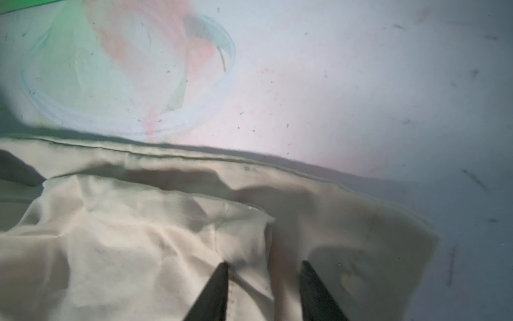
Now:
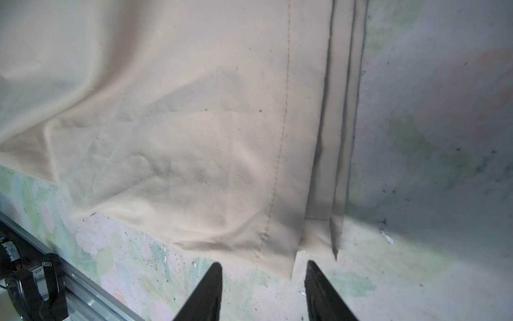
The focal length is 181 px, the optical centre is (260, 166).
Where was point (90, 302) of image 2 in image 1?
out of view
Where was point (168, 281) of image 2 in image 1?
out of view
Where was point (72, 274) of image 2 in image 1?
out of view
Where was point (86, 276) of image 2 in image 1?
out of view
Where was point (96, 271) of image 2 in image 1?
out of view
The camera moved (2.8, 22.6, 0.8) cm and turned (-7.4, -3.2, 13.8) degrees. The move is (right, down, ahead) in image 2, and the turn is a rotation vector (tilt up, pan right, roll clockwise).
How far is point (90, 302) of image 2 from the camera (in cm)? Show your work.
Match in image 1: out of view, so can't triangulate
Depth ≈ 28.4 cm
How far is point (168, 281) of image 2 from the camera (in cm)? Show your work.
Match in image 1: out of view, so can't triangulate
Depth ≈ 20.7 cm
